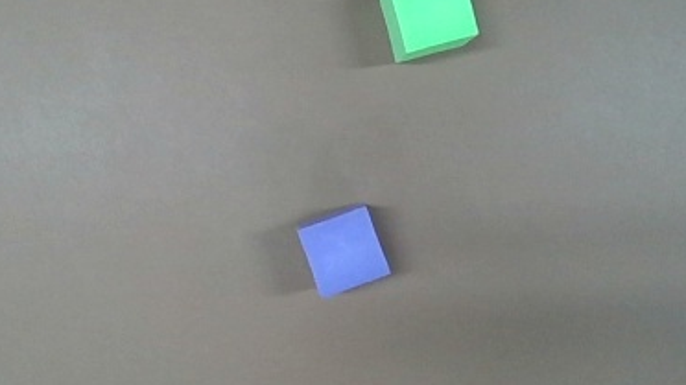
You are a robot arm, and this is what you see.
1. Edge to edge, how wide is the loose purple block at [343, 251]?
6.0 cm
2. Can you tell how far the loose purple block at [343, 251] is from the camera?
58.1 cm
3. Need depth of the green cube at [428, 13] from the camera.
56.9 cm
